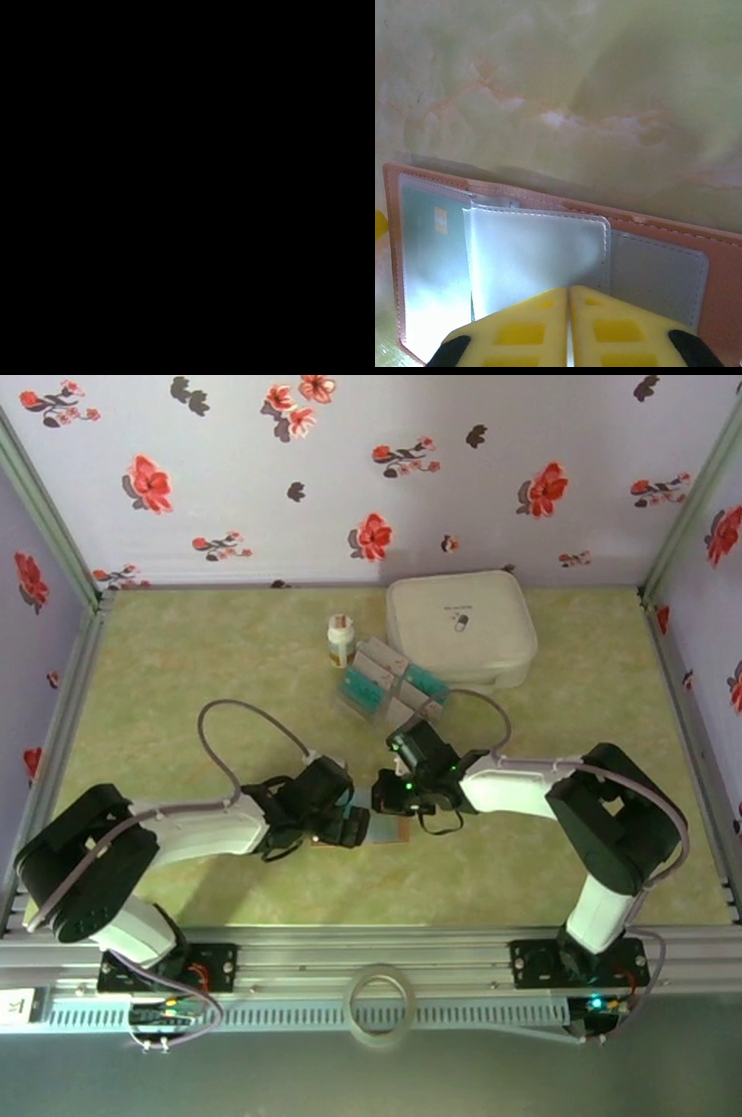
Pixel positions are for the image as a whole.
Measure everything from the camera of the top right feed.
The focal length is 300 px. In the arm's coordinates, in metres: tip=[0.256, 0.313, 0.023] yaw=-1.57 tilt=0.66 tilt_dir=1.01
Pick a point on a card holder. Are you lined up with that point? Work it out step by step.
Card holder: pixel (737, 284)
Where the gripper would land if lowered vertically: (584, 288)
Gap right in the image ≈ 0.045 m
Gap up in the image ≈ 0.011 m
Image right, in the arm's axes = (cos(yaw), sin(yaw)) = (cos(-1.57), sin(-1.57)) = (0.001, -1.000)
Image up, in the arm's axes = (-sin(yaw), cos(yaw)) = (1.000, 0.001)
Move = gap right × image right + gap up × image up = 0.045 × (0.001, -1.000) + 0.011 × (1.000, 0.001) = (0.011, -0.045) m
Target = tip + move = (0.256, 0.313) + (0.011, -0.045) = (0.267, 0.268) m
Distance to move = √(0.011² + (-0.045)²) = 0.046 m
Lined up (within 0.02 m)? 0.046 ≥ 0.02, so no
